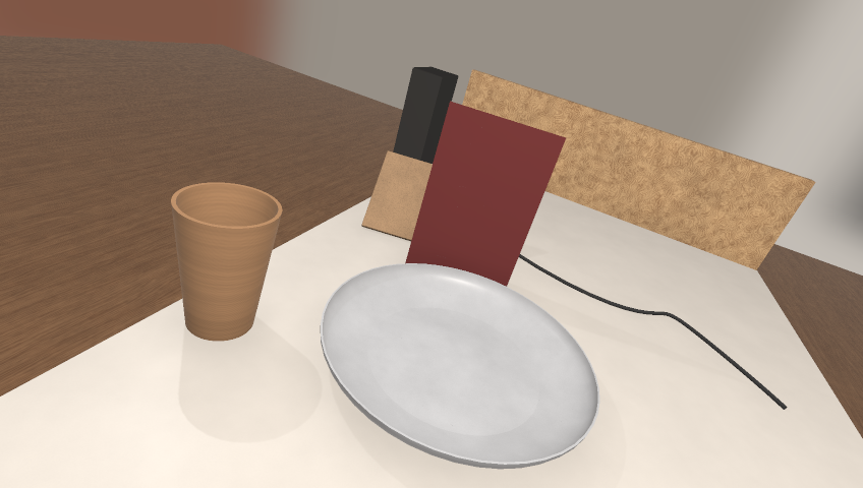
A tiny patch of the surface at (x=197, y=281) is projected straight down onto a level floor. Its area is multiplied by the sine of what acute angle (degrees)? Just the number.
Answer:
6
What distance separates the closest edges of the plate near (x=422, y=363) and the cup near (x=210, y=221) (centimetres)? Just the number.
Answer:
5
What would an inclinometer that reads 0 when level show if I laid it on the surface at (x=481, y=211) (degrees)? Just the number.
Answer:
90
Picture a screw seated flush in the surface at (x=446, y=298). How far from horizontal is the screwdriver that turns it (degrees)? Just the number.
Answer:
72
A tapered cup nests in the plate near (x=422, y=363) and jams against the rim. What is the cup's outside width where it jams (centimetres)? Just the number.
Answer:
24
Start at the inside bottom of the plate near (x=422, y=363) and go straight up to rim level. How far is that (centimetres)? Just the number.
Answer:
3
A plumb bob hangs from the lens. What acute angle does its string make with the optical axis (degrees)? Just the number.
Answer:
64
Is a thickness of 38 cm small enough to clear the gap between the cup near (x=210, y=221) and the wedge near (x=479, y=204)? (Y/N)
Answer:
N
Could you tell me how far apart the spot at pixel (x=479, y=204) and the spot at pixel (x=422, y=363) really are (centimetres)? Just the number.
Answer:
18
